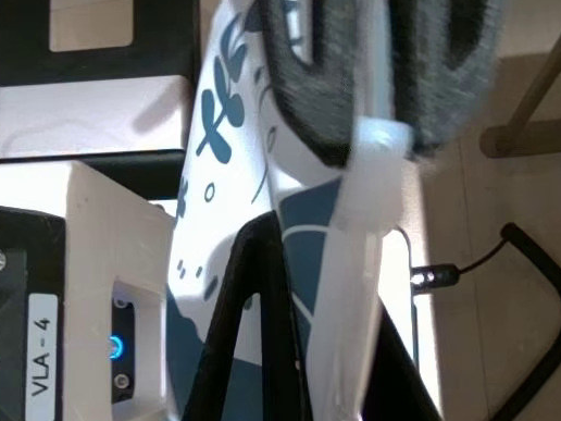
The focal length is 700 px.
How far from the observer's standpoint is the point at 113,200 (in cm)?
28.9

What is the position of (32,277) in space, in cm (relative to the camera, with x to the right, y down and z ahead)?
(-8.0, 2.1, 21.8)

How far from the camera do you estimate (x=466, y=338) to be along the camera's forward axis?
0.922 metres

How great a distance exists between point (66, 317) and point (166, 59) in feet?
0.976

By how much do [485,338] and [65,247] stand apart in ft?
2.560

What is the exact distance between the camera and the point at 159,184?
48.4 centimetres

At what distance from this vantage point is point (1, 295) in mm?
214

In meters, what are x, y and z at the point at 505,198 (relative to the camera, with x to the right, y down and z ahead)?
(0.297, -0.016, 0.964)

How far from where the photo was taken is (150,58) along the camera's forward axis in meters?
0.490

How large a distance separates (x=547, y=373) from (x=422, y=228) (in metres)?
0.245

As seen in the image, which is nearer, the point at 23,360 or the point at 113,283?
the point at 23,360

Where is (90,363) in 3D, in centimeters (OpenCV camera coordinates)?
(-7.0, 5.6, 24.9)

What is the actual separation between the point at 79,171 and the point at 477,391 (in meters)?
0.767

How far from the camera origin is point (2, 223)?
0.708 ft

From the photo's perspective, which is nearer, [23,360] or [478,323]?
[23,360]

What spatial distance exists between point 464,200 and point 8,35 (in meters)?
0.655

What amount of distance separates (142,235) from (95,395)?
0.322ft

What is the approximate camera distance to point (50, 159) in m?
0.481

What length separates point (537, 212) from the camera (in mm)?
953

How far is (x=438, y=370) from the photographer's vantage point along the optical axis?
92.2cm

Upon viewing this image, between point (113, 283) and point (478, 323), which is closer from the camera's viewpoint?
point (113, 283)

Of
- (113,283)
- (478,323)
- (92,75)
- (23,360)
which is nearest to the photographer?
(23,360)

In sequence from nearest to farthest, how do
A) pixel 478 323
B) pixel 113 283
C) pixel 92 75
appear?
1. pixel 113 283
2. pixel 92 75
3. pixel 478 323
